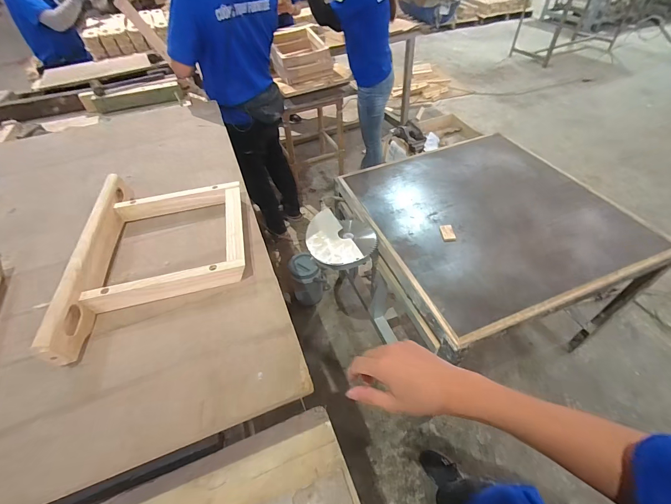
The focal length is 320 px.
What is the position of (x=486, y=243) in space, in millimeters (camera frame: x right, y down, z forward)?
(510, -27, 1072)

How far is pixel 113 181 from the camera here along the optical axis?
82.0 cm

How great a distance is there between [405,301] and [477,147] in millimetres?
975

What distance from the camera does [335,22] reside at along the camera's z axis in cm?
179.6

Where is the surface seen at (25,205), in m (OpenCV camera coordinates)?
(-0.883, -0.134, 0.905)

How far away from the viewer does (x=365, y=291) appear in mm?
1650

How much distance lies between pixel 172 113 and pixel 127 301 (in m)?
0.923

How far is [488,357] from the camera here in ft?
5.143

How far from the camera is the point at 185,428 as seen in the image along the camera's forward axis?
1.498 ft

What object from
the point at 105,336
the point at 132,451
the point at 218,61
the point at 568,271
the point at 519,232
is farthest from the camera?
the point at 218,61

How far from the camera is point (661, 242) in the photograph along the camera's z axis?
103.2 centimetres

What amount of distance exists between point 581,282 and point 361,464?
104.8 centimetres

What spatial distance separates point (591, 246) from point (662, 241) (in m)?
0.238

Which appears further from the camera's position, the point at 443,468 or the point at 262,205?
the point at 262,205

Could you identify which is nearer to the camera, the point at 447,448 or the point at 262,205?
the point at 447,448

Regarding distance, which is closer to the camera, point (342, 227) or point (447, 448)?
point (342, 227)

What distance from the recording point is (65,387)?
51.4 centimetres

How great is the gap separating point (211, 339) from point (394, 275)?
691 mm

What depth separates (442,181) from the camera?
1313 mm

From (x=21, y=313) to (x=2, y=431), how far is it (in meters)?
0.269

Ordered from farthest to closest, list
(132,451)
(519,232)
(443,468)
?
(443,468)
(519,232)
(132,451)

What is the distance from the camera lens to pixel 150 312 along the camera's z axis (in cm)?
61.2

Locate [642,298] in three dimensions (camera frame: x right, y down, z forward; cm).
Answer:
(170.8, 26.0, 176.4)
